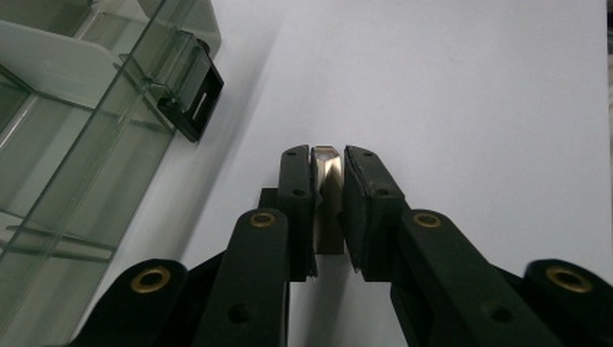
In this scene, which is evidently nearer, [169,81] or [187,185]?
[169,81]

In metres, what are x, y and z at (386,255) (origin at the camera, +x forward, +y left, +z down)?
(0.069, -0.018, 0.018)

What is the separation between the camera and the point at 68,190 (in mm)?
76

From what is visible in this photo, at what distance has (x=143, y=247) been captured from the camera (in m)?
0.11

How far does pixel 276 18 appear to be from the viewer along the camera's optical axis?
0.469 ft

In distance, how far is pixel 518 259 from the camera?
0.11 metres

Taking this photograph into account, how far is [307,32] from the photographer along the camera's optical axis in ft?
0.46

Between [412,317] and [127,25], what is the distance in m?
0.16

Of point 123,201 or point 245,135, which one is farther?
point 245,135

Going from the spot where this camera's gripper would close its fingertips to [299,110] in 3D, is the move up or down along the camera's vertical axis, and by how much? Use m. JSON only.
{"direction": "up", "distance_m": 0.027}

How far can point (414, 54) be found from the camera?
5.39 inches

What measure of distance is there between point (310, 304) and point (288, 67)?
0.09m

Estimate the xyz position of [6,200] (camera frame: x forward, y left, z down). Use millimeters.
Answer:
(112, 107, 9)

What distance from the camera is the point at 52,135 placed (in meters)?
0.12

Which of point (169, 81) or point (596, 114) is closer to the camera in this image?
point (169, 81)

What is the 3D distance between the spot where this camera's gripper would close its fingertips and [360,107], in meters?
0.04

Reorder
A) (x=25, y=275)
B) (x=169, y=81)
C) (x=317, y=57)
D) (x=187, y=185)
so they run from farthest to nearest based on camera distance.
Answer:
1. (x=317, y=57)
2. (x=187, y=185)
3. (x=169, y=81)
4. (x=25, y=275)

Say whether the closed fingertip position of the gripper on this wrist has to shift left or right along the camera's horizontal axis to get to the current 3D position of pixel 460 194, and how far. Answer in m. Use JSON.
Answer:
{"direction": "right", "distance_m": 0.047}

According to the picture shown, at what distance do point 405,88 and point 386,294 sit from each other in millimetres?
81

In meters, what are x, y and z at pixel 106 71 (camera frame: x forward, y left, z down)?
(0.090, 0.058, -0.030)

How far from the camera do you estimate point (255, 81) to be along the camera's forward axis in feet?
0.43

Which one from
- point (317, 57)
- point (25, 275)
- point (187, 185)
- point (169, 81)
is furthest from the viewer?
point (317, 57)

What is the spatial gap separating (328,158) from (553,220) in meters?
0.09

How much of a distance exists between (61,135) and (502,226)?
0.553ft

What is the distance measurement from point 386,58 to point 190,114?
0.280ft

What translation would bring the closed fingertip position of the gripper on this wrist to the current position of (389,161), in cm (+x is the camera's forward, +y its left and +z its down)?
(0.7, -2.2, -0.7)

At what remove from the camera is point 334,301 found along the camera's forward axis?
102 mm
